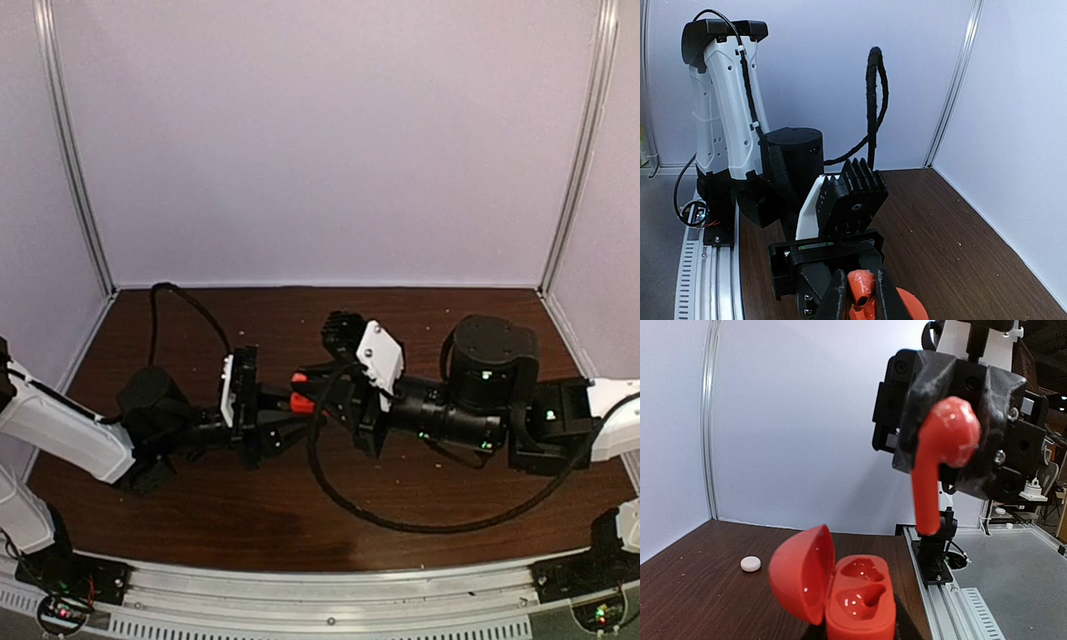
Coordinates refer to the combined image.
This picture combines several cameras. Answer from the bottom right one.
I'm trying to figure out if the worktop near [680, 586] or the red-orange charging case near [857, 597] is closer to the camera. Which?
Measured from the camera, the closer of the worktop near [680, 586] and the red-orange charging case near [857, 597] is the red-orange charging case.
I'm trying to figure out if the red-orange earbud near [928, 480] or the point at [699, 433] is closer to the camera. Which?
Measured from the camera, the closer of the red-orange earbud near [928, 480] and the point at [699, 433] is the red-orange earbud near [928, 480].
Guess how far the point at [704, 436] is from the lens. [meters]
The depth of the point at [704, 436] is 0.686 meters.
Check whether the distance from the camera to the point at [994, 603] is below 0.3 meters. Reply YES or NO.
NO
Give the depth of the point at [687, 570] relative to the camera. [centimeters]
The range from the camera to the point at [687, 570] is 40.6 centimeters.
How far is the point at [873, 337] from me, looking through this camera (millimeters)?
The point at [873, 337] is at a depth of 604 millimeters.
